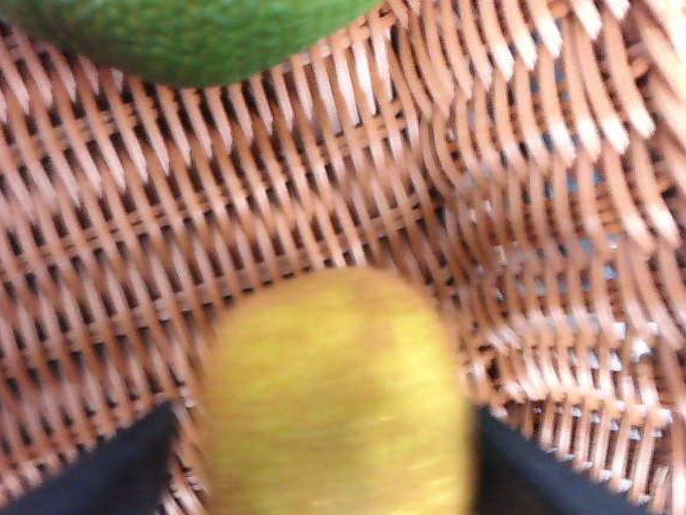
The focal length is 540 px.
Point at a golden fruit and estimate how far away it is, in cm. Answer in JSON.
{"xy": [337, 412], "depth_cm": 9.1}
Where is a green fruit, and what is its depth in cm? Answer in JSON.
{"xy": [183, 31], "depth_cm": 9.0}
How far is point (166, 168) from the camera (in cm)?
13.0
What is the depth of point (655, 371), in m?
0.105
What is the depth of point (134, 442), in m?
0.099
